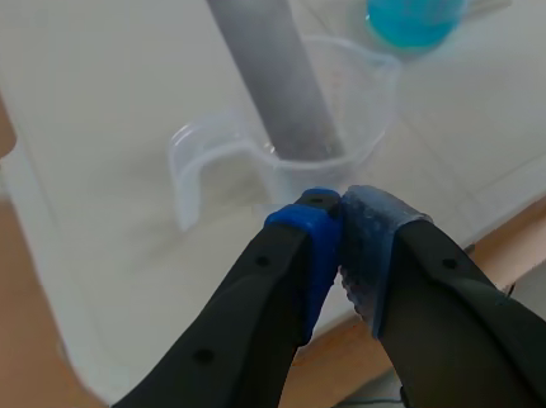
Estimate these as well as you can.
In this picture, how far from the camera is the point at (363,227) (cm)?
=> About 11.8cm.
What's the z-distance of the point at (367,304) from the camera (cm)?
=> About 11.8cm.
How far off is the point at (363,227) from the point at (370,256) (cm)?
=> About 0.7cm.
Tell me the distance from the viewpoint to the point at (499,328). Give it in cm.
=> About 7.2cm.
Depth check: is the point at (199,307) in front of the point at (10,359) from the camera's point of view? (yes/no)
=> Yes.
